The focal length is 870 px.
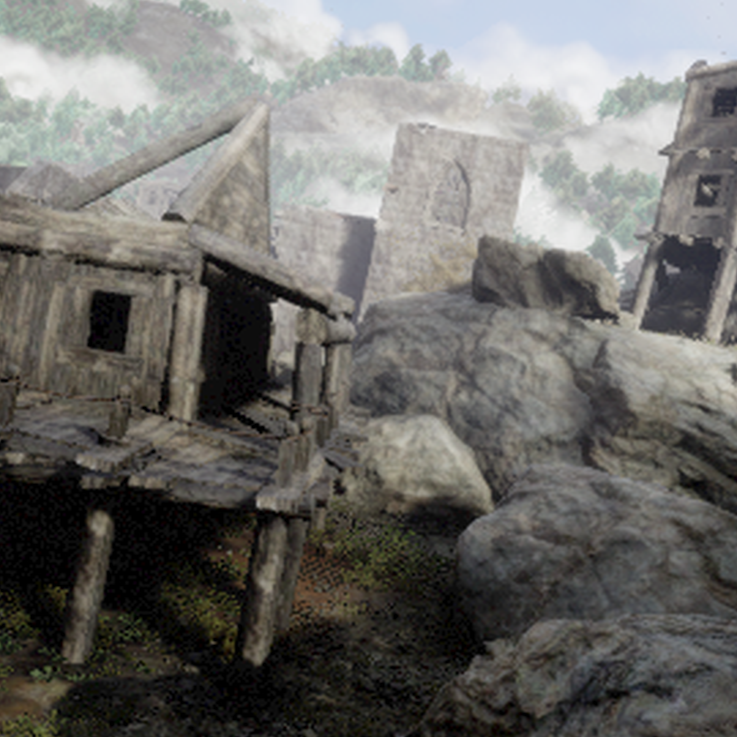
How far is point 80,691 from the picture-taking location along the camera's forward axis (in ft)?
34.6

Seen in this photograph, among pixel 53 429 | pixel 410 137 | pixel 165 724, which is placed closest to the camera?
pixel 165 724

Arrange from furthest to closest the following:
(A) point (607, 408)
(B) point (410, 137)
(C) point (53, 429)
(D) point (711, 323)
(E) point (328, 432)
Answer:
(B) point (410, 137) → (D) point (711, 323) → (A) point (607, 408) → (E) point (328, 432) → (C) point (53, 429)

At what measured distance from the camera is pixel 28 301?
13.5m

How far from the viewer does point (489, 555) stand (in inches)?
571

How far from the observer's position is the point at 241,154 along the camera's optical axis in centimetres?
1590

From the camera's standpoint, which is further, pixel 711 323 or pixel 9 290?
pixel 711 323

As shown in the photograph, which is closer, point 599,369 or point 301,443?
point 301,443

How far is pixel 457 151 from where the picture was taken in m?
38.7

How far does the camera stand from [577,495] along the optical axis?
586 inches

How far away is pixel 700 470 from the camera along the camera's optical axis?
66.6ft

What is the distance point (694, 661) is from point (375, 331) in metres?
21.1

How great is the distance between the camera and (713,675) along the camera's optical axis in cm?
616

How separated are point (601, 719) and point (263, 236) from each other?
1594 centimetres

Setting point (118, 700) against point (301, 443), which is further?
point (301, 443)

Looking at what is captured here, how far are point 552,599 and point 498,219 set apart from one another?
27624 mm

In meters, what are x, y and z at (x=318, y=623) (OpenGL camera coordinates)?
(-0.79, -3.79, -13.84)

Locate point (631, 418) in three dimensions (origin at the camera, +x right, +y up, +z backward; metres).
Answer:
(6.03, -1.04, -20.46)

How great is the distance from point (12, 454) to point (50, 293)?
346cm

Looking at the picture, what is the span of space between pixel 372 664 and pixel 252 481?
3.36m

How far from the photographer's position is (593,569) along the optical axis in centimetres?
1300

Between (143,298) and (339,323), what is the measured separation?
4347 mm

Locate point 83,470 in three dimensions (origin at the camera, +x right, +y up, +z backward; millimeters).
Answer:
(-3592, -1220, -11112)
